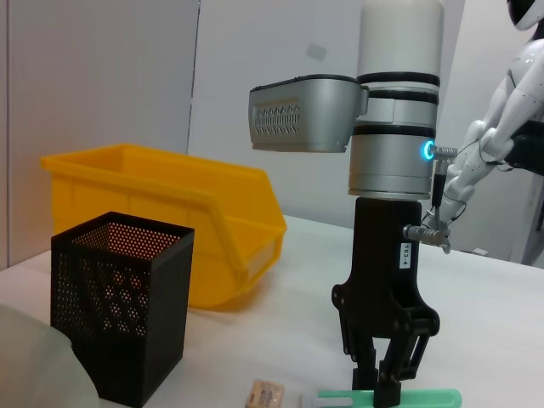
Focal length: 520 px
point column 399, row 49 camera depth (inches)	12
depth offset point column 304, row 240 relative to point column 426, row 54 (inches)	17
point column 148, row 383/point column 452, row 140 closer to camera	point column 148, row 383
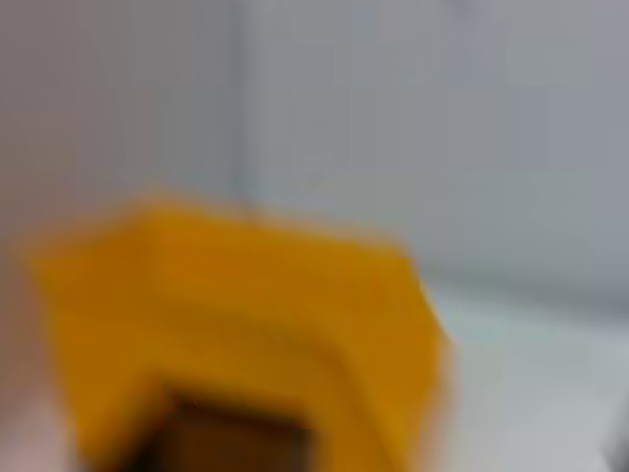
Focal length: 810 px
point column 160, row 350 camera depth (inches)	18
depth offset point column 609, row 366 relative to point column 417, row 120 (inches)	-5
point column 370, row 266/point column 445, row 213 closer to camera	point column 370, row 266
